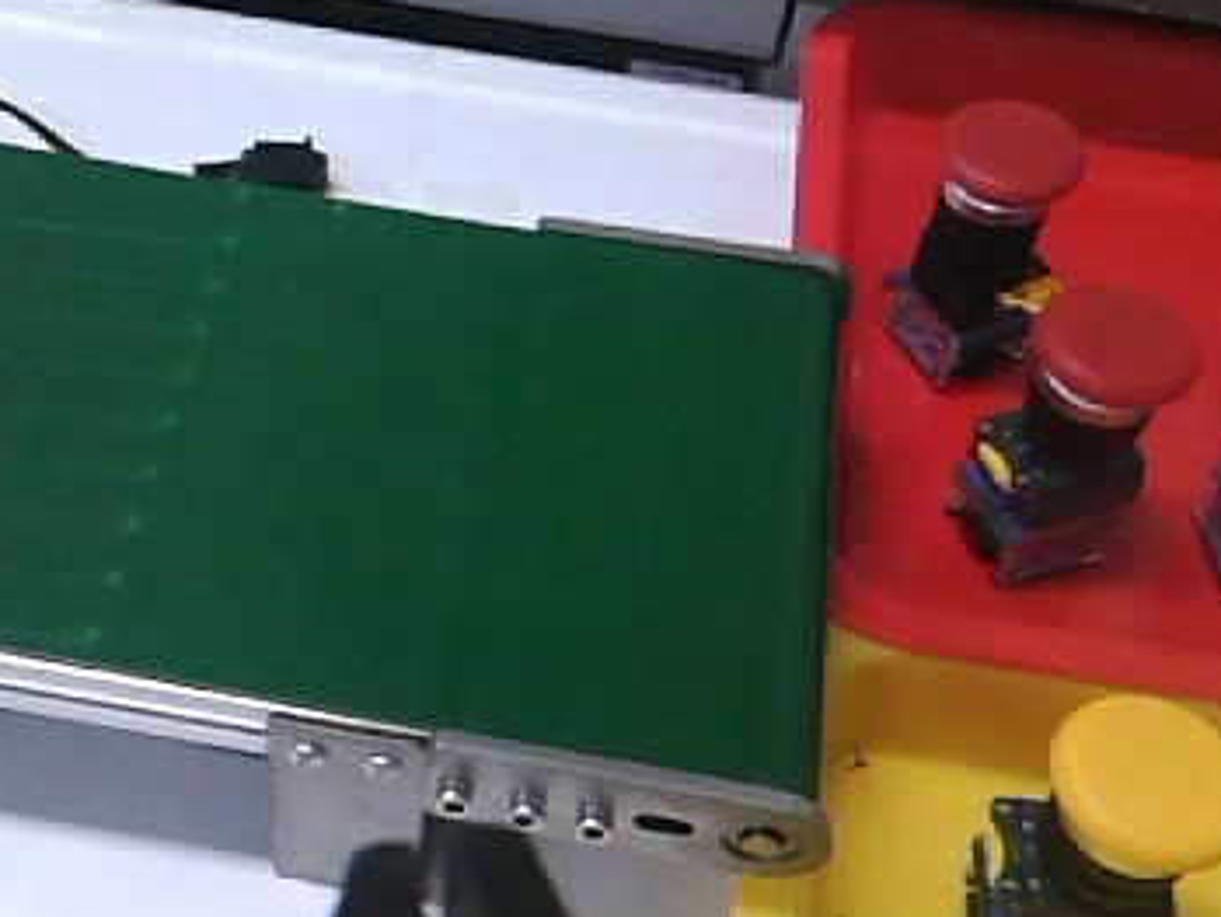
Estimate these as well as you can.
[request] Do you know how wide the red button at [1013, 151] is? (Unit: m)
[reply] 0.035 m
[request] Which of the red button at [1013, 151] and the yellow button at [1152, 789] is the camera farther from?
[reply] The red button
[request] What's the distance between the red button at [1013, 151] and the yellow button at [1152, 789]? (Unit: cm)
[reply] 18.6 cm
